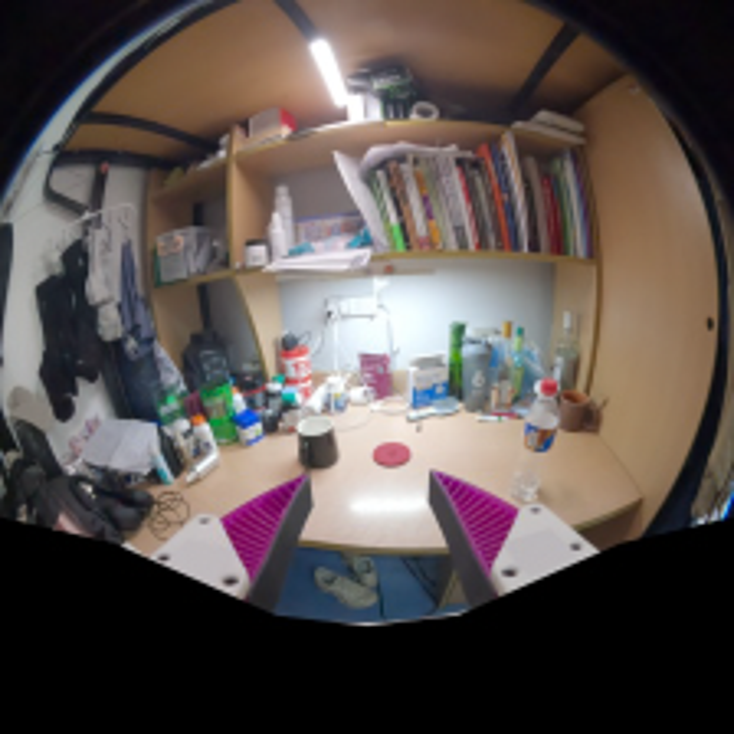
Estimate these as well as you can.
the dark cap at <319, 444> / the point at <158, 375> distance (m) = 0.565
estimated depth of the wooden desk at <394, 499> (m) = 0.537
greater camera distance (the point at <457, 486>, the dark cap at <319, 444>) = dark cap at <319, 444>
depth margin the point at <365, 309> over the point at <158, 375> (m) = 0.369
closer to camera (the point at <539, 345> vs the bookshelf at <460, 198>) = bookshelf at <460, 198>
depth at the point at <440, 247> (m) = 0.653
